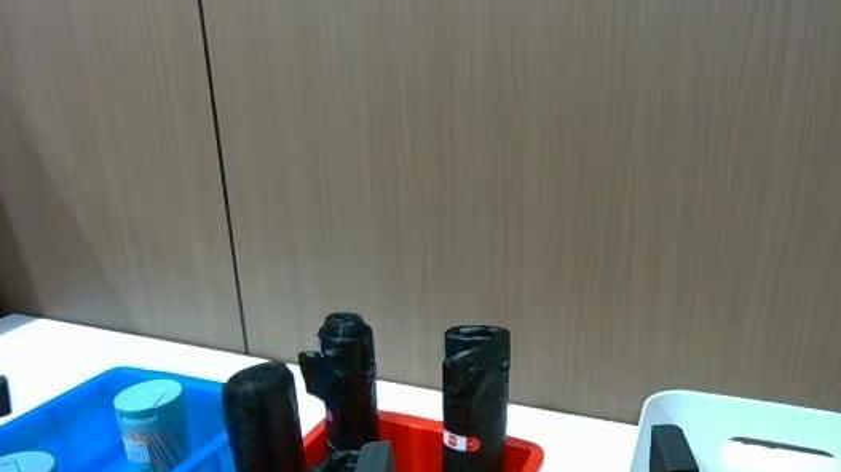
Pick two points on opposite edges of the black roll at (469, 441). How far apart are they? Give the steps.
True size ~ 4.1 cm
Endpoints: (444, 441), (503, 441)
Apparent size = 503 - 444 = 59 px
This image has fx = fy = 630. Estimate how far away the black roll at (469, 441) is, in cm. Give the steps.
Depth = focal length * true size / apparent size = 630 * 4.1 / 59 = 43.8 cm
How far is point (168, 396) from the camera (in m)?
0.49
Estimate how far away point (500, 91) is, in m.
0.56
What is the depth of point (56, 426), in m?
0.51
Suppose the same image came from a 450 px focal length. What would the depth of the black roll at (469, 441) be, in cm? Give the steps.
Depth = focal length * true size / apparent size = 450 * 4.1 / 59 = 31.3 cm
